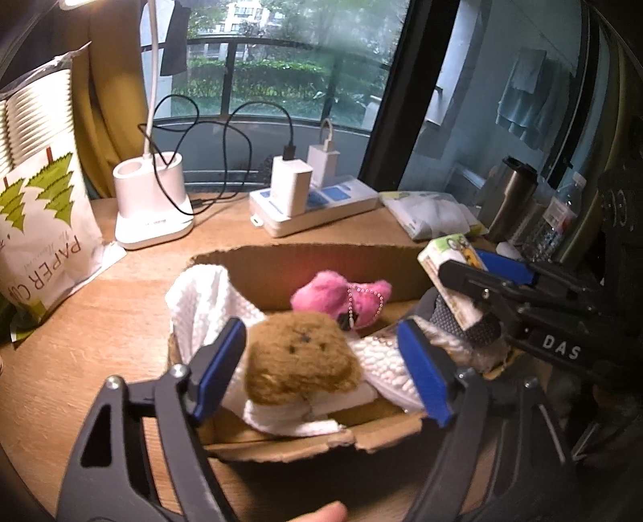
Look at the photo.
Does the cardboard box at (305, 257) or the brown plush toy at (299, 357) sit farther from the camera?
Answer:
The cardboard box is the more distant one.
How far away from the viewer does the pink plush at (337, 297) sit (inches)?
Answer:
I'd say 6.9 inches.
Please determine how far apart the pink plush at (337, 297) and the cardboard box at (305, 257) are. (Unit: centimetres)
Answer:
approx 3.9 centimetres
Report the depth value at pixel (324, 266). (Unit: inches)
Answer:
Roughly 7.7 inches from the viewpoint.
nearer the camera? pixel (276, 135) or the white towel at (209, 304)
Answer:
The white towel at (209, 304), it seems.
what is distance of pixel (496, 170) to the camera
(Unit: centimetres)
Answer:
Its depth is about 36.1 centimetres.
